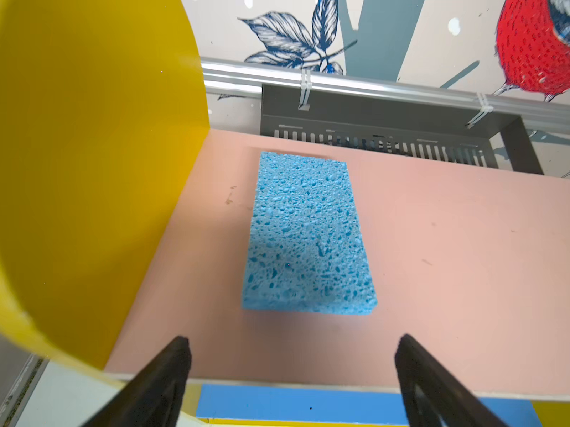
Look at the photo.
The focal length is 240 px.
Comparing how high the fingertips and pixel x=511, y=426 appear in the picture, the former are higher.
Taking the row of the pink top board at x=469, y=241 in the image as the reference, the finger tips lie below it.
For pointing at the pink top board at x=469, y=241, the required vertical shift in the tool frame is down.
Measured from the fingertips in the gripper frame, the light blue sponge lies 11 millimeters to the right, 3 millimeters up and 68 millimeters forward.
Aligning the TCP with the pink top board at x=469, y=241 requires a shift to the right.
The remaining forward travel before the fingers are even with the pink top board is 101 millimeters.
